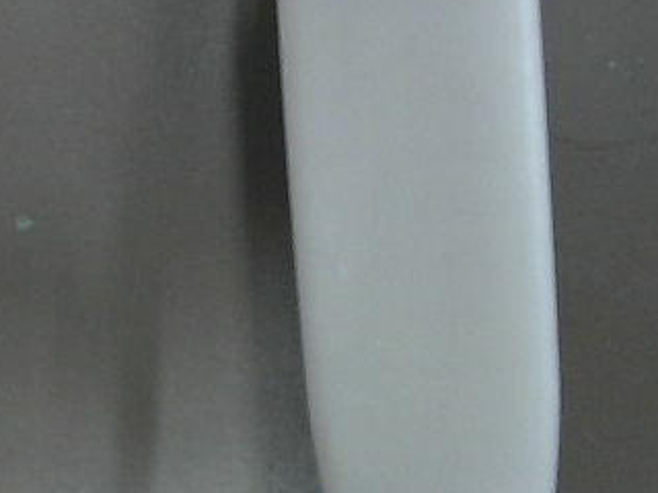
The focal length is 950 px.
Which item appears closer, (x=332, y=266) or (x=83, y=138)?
(x=332, y=266)

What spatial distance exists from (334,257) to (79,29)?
8.5 cm

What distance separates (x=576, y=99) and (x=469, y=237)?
2.64 inches

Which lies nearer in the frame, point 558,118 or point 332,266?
point 332,266

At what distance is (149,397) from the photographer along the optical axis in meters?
0.196

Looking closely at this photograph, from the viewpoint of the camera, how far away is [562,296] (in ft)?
0.646

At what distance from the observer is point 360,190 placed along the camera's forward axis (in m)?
0.141

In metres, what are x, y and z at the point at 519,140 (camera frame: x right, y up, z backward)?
(0.028, 0.016, -0.141)

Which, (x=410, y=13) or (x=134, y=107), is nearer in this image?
(x=410, y=13)

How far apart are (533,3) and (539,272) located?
41 mm

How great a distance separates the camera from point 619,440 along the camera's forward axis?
0.199m

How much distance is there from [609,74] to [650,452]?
78 millimetres

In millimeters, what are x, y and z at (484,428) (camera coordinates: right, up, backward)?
(23, -27, -144)

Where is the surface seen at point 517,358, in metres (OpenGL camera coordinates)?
(0.028, -0.017, -0.144)

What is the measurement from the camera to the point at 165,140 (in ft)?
0.633

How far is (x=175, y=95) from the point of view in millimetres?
192

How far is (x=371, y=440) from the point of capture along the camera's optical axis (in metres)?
0.145

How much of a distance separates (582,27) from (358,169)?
0.079m

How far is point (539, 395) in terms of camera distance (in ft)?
0.476

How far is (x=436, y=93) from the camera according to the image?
14.0 centimetres

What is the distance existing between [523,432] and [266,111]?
0.278 ft
